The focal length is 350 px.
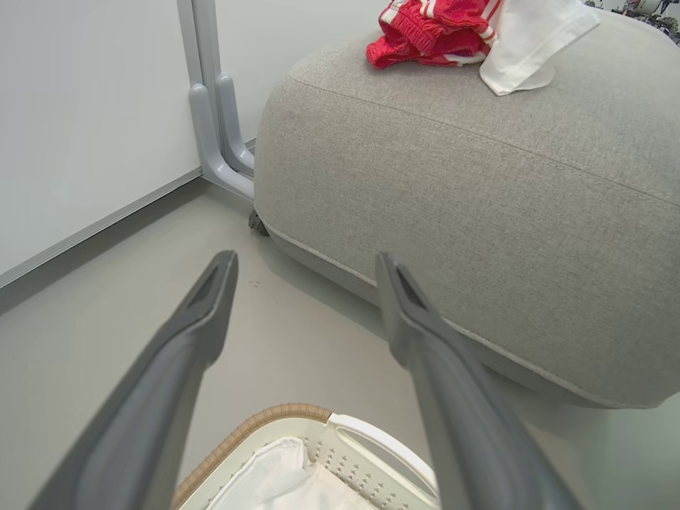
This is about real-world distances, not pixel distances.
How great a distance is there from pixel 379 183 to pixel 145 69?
421 mm

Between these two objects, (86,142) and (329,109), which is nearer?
(329,109)

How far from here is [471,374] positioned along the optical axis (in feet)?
0.236

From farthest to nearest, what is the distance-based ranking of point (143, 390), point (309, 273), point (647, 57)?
point (309, 273) → point (647, 57) → point (143, 390)

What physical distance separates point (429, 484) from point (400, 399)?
0.713ft

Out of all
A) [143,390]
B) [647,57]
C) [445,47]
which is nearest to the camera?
[143,390]

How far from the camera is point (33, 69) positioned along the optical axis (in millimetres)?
362

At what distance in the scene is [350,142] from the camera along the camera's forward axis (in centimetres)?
38.0

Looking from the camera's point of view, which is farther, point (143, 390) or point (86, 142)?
point (86, 142)

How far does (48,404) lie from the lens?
1.306 feet

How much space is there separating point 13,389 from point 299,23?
866 millimetres

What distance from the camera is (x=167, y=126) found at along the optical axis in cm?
57.3

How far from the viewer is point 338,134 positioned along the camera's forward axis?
1.259 feet

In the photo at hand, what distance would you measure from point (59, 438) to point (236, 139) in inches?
23.62

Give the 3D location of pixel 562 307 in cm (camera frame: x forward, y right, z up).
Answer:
(35.7, 21.3, -5.0)

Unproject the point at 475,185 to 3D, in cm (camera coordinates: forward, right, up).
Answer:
(34.1, 12.7, 6.6)

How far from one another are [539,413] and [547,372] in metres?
0.135

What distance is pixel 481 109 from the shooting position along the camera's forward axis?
0.348 meters

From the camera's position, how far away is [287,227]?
1.633 ft

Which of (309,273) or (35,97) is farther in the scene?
(309,273)

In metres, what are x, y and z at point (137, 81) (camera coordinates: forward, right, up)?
(0.487, -0.315, 0.273)

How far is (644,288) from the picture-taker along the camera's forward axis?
31.9 cm

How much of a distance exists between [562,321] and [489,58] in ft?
0.908
